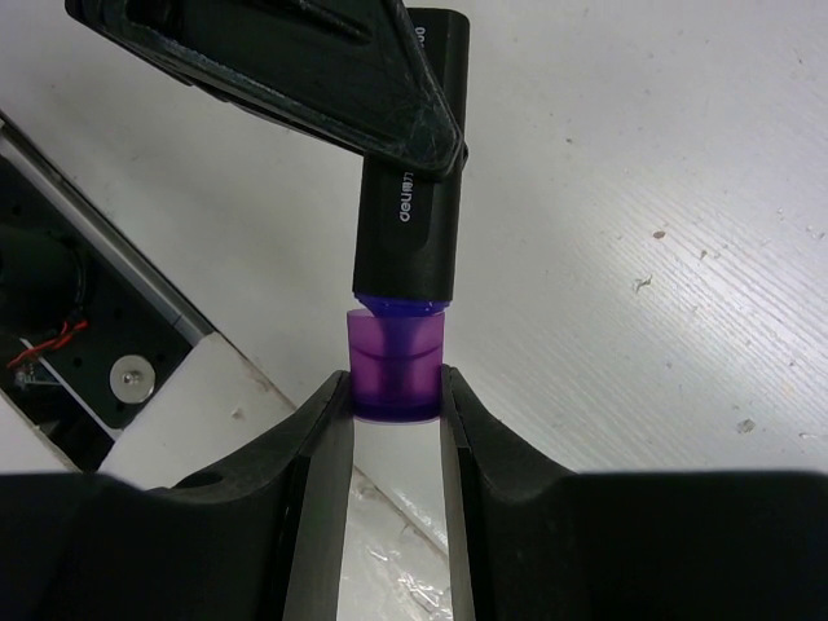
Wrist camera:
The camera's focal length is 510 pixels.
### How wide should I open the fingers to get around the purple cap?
around 1.0 inches

